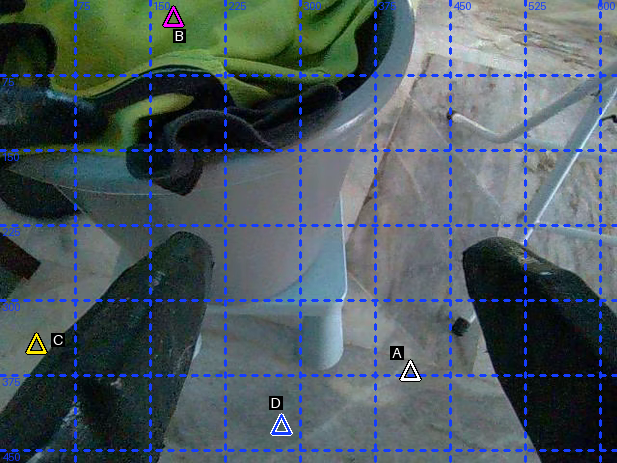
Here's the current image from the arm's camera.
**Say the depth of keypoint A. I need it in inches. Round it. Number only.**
28

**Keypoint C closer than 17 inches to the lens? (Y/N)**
N.

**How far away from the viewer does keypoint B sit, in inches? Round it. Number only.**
8

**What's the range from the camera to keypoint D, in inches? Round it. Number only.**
25

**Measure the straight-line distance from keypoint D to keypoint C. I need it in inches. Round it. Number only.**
18

